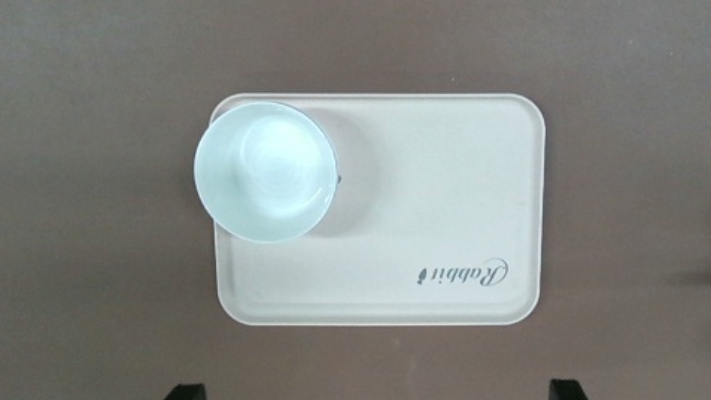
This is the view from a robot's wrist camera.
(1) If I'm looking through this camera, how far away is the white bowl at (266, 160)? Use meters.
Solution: approximately 0.52 m
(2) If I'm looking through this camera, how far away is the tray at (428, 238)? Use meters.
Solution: approximately 0.55 m
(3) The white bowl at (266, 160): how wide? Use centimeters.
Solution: approximately 12 cm
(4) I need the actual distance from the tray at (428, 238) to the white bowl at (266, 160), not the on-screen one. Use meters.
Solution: approximately 0.17 m
